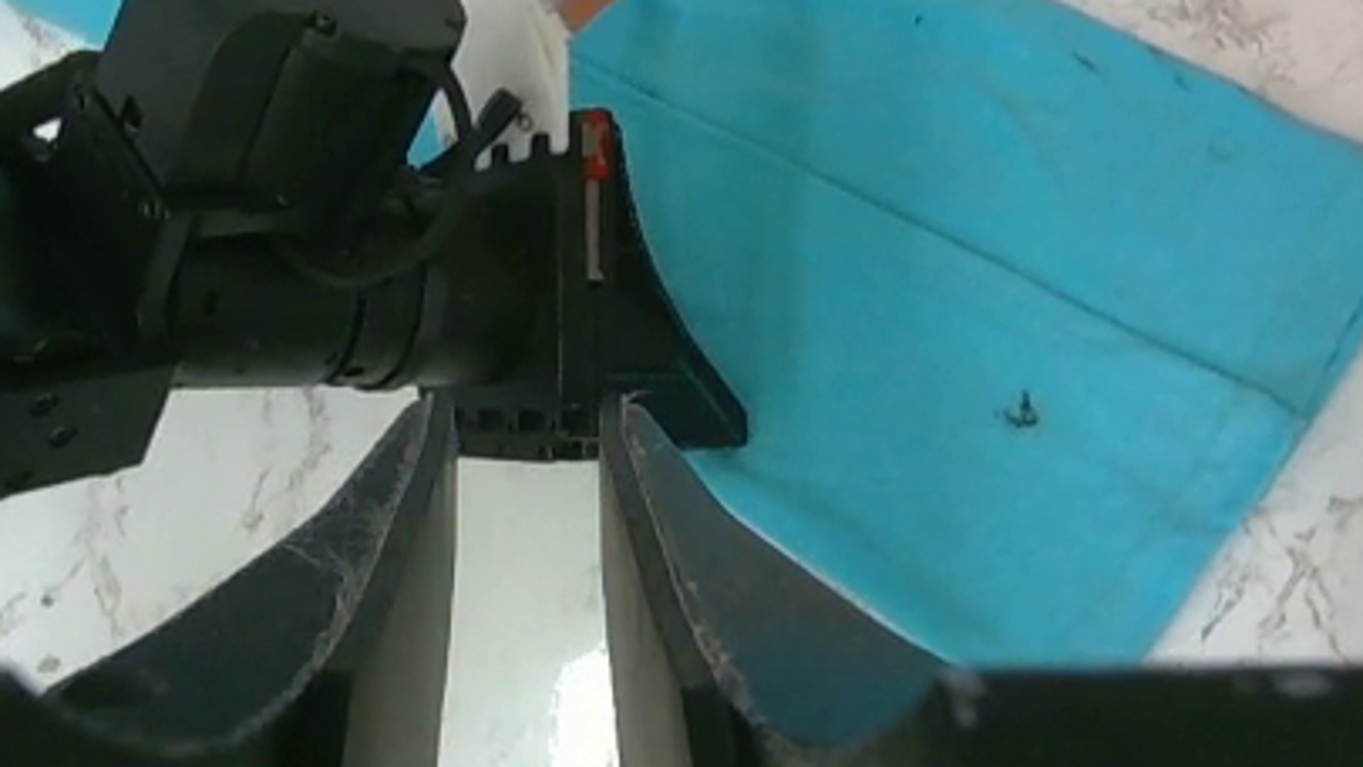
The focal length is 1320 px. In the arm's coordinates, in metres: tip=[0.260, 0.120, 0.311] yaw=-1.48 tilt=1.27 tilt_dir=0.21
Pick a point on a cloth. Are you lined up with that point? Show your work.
Cloth: pixel (1028, 287)
Where the gripper would land, going straight down: (888, 642)
Offset right in the image ≈ 0.055 m
Offset up in the image ≈ 0.107 m
Image right, in the arm's axes = (cos(yaw), sin(yaw)) = (cos(-1.48), sin(-1.48)) = (0.091, -0.996)
Image up, in the arm's axes = (-sin(yaw), cos(yaw)) = (0.996, 0.091)
Move = offset right × image right + offset up × image up = 0.055 × (0.091, -0.996) + 0.107 × (0.996, 0.091) = (0.112, -0.045) m
Target = tip + move = (0.260, 0.120) + (0.112, -0.045) = (0.372, 0.075) m
Distance to move = √(0.112² + (-0.045)²) = 0.121 m
Lined up (within 0.02 m)? 0.121 ≥ 0.02, so no
